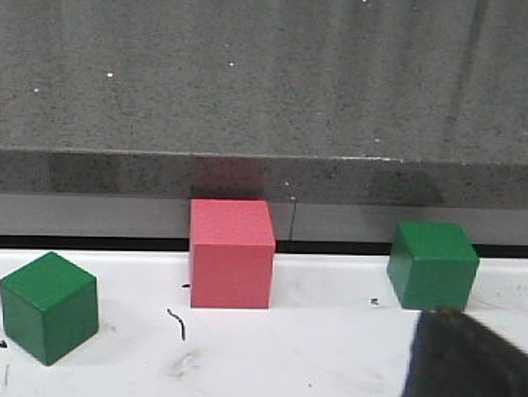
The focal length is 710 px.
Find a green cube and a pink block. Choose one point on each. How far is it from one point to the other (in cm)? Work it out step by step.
Green cube: pixel (49, 295), depth ≈ 46.3 cm
Pink block: pixel (232, 243), depth ≈ 50.1 cm
Offset across the image ≈ 12.6 cm
Depth offset = 50.1 - 46.3 = 3.8 cm
Distance = √(offset across the image² + depth offset²) = √(12.6² + 3.8²) = 13.2 cm
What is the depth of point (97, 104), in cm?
60.9
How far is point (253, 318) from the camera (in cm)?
52.3
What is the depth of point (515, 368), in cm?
8.2
